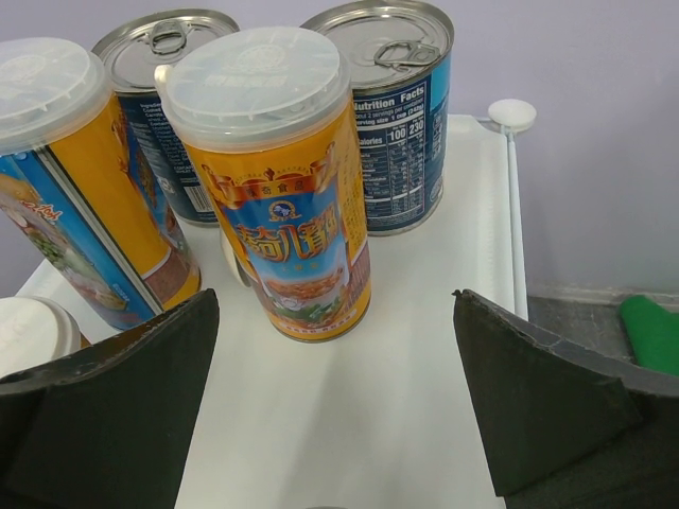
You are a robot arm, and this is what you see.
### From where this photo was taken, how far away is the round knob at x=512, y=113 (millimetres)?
319mm.

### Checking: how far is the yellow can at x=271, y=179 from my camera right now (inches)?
5.5in.

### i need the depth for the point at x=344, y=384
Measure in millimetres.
210mm.

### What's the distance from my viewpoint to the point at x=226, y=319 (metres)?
0.242m.

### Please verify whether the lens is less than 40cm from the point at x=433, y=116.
Yes.

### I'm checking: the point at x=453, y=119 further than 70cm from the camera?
No.

